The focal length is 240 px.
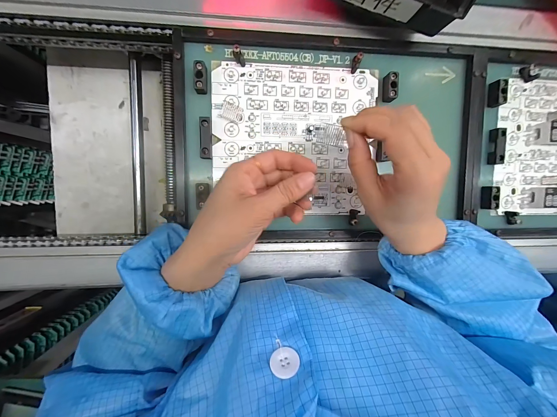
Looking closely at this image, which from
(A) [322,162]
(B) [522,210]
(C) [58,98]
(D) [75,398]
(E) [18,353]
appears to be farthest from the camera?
(E) [18,353]

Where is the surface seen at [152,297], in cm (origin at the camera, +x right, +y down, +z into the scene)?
(-9.6, 6.8, 18.1)

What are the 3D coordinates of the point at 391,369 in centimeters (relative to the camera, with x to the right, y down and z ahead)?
(7.4, 10.6, 15.6)

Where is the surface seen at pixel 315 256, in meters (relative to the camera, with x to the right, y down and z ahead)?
(0.045, 0.059, 0.290)

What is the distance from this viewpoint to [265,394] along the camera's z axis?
5.82 inches

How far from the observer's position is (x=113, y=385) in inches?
7.92

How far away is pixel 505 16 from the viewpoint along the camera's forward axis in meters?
0.290

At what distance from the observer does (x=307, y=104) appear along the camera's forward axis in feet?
0.933

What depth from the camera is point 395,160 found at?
175 millimetres

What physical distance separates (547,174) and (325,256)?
12.85 inches

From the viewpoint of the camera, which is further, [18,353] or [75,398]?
[18,353]

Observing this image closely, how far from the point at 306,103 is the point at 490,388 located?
29.6 centimetres

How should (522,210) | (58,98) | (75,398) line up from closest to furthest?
(75,398), (522,210), (58,98)

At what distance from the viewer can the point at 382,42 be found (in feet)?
0.949

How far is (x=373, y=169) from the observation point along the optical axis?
203mm

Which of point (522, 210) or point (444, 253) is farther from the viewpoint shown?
point (522, 210)

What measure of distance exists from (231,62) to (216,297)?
0.838 feet

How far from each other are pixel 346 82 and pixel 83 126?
0.385 meters

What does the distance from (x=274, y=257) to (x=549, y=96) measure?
41.9 centimetres

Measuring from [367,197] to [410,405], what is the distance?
0.143 metres

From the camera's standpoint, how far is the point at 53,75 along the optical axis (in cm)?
35.4

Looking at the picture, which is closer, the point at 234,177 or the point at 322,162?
the point at 234,177

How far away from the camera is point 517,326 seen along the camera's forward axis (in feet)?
0.731
